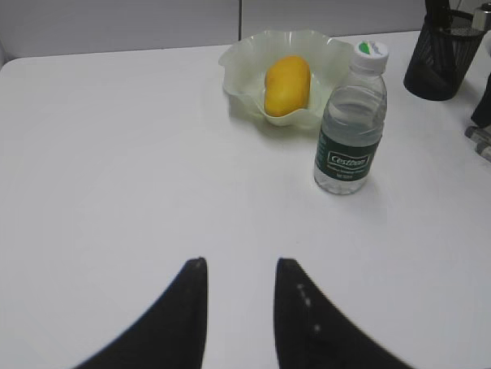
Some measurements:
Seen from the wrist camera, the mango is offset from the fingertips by 7.0 cm right.
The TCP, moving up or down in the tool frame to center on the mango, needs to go 1.2 cm up.
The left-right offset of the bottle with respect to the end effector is 11.3 cm right.
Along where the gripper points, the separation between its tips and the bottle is 28.3 cm.
